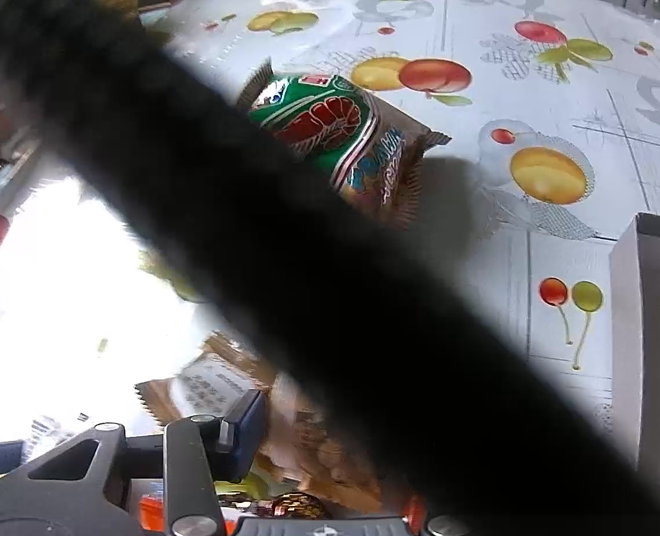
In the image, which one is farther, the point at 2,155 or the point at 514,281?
the point at 2,155

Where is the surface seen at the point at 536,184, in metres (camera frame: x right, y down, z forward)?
(0.131, -0.055, 0.251)

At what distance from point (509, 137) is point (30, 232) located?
1.258ft

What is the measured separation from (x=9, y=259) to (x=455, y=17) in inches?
19.23

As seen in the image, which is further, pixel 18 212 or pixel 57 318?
pixel 18 212

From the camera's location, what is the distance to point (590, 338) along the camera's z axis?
0.623 feet

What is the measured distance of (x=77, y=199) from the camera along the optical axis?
1.029ft

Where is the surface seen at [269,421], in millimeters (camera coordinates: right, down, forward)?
(-19, 49, 130)

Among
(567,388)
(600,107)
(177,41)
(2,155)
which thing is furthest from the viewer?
(177,41)

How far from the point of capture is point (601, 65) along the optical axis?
324mm

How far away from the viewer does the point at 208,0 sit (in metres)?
0.532

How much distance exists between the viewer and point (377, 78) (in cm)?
33.8

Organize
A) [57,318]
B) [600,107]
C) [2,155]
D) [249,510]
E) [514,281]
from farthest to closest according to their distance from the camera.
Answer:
[2,155] → [600,107] → [57,318] → [514,281] → [249,510]

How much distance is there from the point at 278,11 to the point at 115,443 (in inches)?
20.27

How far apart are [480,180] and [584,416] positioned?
6.10 inches

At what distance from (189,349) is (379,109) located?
0.166 metres

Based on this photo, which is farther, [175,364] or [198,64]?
[198,64]

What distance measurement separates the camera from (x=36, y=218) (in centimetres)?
30.9

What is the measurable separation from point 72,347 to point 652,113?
1.573 ft

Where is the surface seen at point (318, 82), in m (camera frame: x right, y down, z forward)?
(-0.006, -0.099, 0.216)

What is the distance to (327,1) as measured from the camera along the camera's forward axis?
0.456 metres

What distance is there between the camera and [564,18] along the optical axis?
381 mm

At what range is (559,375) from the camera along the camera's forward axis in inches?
7.21
